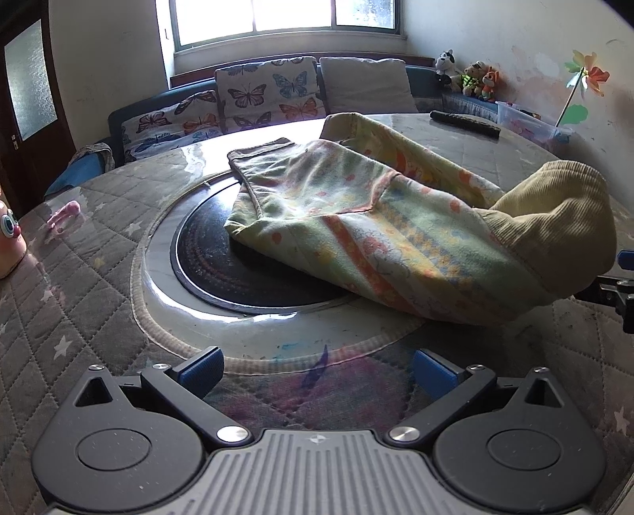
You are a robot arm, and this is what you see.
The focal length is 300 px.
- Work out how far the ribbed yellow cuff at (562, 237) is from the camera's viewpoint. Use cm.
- 10.1 centimetres
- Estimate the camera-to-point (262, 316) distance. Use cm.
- 19.6 centimetres
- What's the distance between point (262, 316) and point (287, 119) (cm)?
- 162.6 centimetres
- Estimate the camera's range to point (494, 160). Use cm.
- 38.9 centimetres
